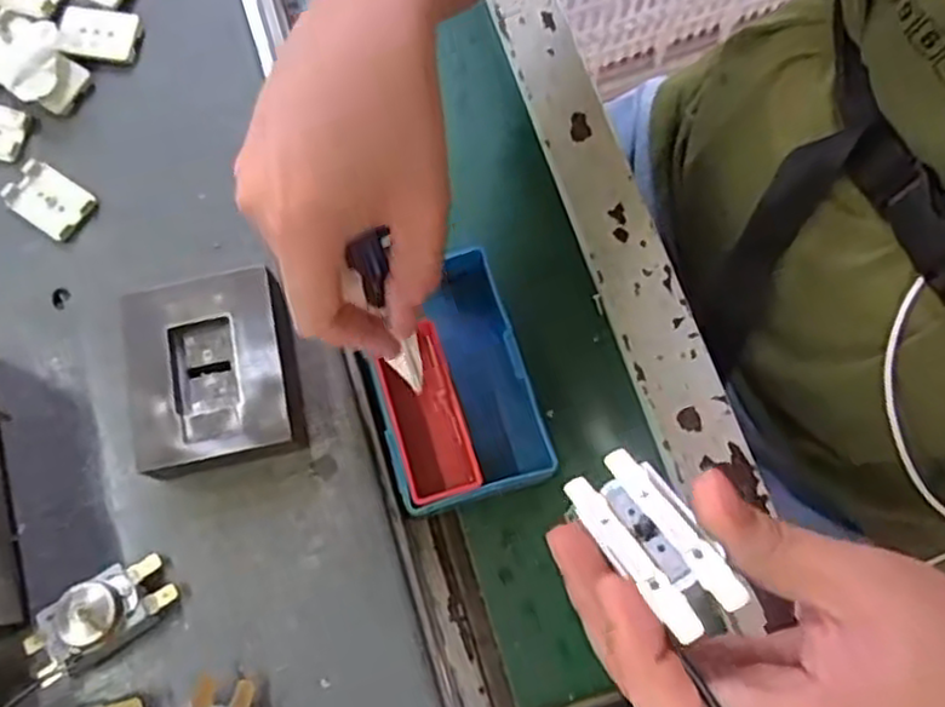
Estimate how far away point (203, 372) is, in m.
0.344
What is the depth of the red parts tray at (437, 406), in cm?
37.3
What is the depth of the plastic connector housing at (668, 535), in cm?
23.9
